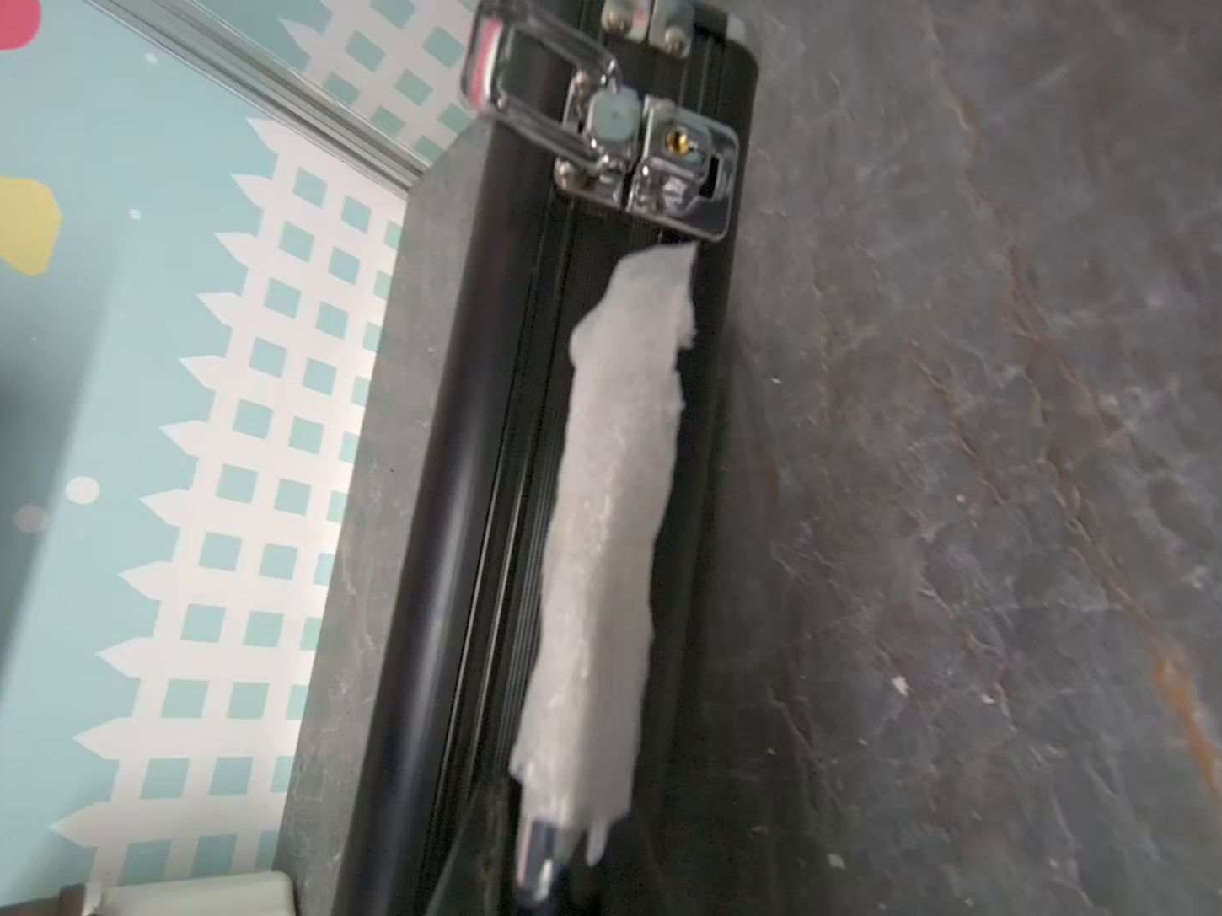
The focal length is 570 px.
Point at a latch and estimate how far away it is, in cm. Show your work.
Location: (647, 159)
Opposite edges: (471, 44), (730, 214)
Apparent size = sqrt((730 - 471)^2 + (214 - 44)^2) = 310 px
Physical size ≈ 6.3 cm
Depth = focal length * physical size / apparent size = 570 * 6.3 / 310 = 11.6 cm
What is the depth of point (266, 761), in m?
0.530
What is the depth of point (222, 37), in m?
0.526
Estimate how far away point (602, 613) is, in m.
0.082
